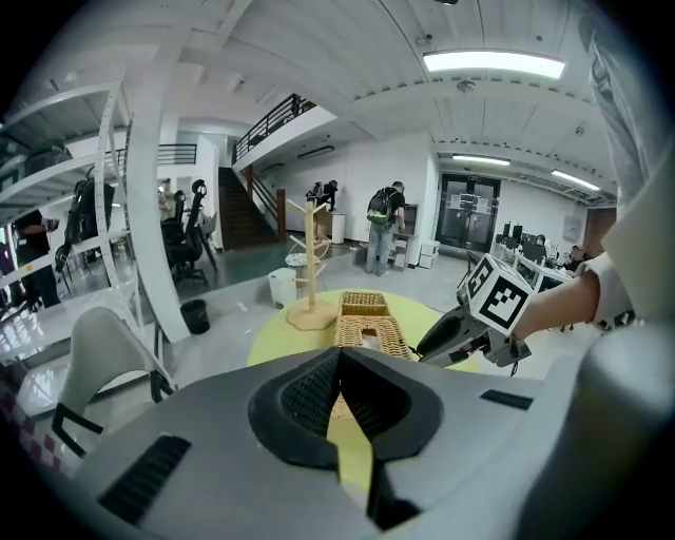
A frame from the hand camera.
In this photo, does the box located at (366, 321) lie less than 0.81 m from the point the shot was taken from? Yes.
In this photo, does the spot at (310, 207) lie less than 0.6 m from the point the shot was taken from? Yes.
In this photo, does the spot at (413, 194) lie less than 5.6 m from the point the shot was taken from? Yes.
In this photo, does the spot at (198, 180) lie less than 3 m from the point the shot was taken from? Yes.
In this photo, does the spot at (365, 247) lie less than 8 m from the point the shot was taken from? Yes.
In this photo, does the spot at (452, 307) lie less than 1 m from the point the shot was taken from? No.
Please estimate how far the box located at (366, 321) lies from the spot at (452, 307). 2.11 m.
